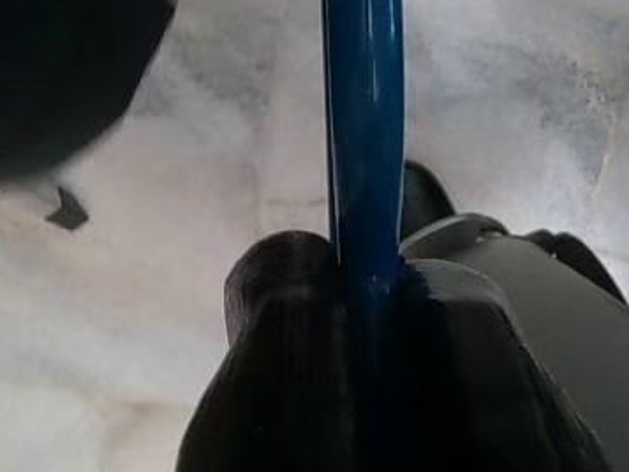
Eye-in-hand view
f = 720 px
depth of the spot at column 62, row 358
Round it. about 0.66 m
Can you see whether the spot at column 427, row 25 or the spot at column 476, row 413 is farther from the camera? the spot at column 427, row 25
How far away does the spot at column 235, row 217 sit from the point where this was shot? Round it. about 0.62 m
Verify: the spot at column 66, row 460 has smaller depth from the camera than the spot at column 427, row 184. nope
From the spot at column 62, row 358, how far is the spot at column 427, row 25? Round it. about 0.44 m
